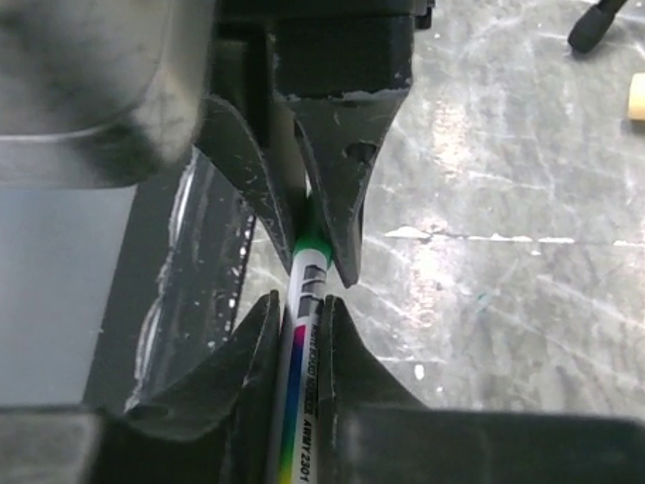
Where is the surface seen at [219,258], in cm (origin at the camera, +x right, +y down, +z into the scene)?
(-7.5, 1.2, 40.9)

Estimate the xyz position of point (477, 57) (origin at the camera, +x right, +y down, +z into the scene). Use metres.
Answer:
(0.105, -0.125, 0.376)

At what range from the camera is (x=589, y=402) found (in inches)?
11.34

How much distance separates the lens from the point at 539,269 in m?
0.318

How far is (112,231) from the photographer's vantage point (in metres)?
0.459

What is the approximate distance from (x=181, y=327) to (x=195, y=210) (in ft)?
0.298

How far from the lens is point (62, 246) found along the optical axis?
47.7cm

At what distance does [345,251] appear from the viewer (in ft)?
0.554

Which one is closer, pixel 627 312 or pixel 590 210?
pixel 627 312

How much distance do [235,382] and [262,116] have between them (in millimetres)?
61

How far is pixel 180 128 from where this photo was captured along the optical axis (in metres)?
0.047

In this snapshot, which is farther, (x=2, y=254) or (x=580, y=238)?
(x=2, y=254)

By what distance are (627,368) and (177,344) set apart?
0.286 metres

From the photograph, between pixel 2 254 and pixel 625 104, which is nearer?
pixel 625 104

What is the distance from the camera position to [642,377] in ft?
0.925

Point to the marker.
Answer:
(300,401)

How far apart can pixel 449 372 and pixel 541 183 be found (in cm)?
12.6

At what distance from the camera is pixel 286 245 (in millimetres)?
169
